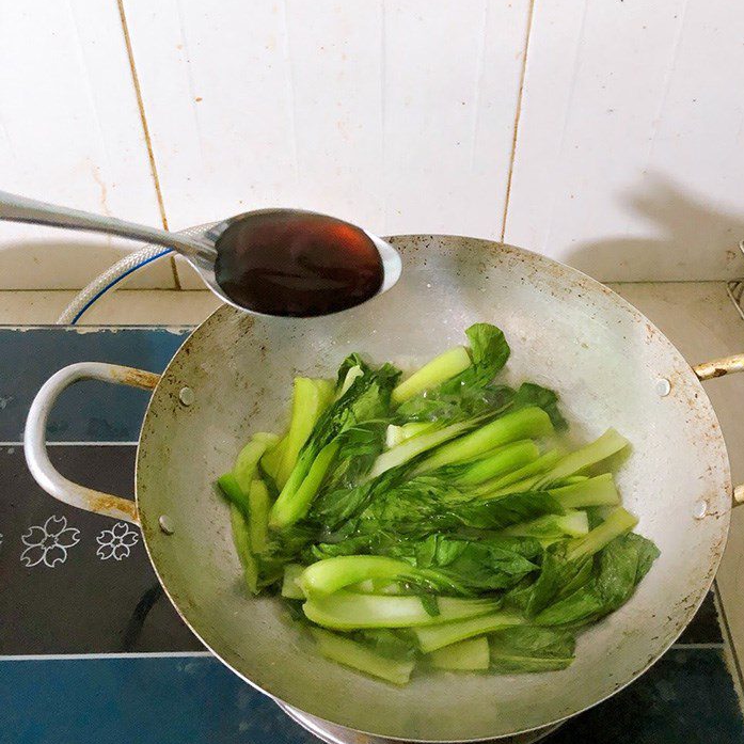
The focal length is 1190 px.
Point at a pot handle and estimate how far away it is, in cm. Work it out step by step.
Location: (41, 444)
Edge pixels: (70, 504), (83, 363)
Span in the image = √((83 - 70)² + (504 - 363)²) = 142 px
True span ≈ 7.5 cm
Distance = focal length · true span / span in the image = 1190 · 7.5 / 142 = 62.9 cm
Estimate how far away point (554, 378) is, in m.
0.802
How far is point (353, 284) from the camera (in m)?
0.716
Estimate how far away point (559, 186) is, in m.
0.878
